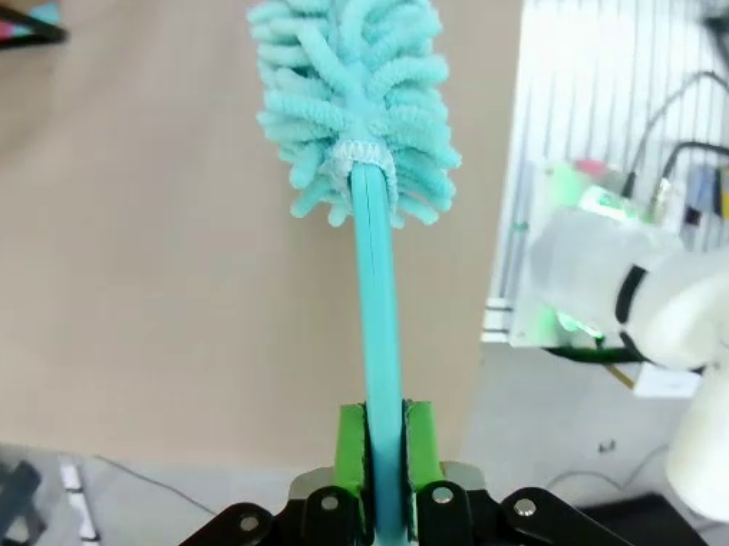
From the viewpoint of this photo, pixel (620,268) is 46 cm away.
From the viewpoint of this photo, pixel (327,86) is 14 cm away.
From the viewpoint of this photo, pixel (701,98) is 60 cm away.
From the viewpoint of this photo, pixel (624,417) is 163 cm away.
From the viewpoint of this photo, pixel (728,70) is 59 cm away.
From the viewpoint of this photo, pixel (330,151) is 14 cm away.
